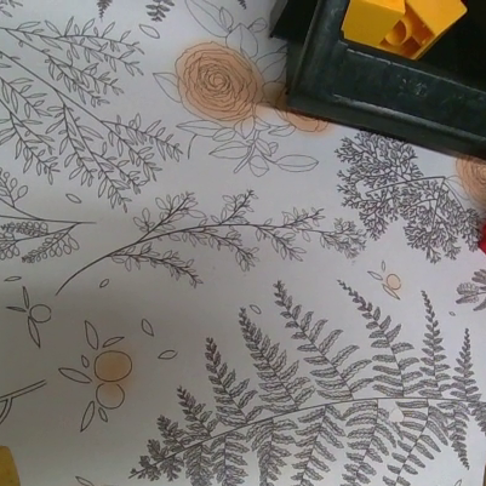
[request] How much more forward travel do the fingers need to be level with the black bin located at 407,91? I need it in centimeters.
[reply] Roughly 13.5 cm.
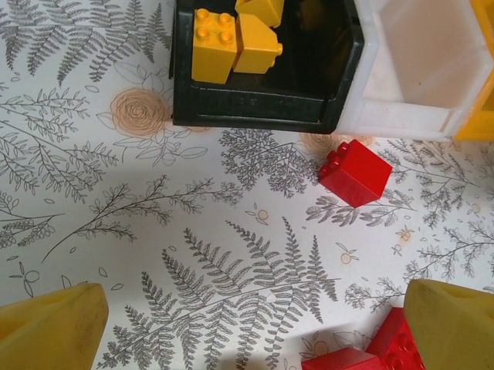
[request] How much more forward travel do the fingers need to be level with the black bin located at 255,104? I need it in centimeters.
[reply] Roughly 13.7 cm.
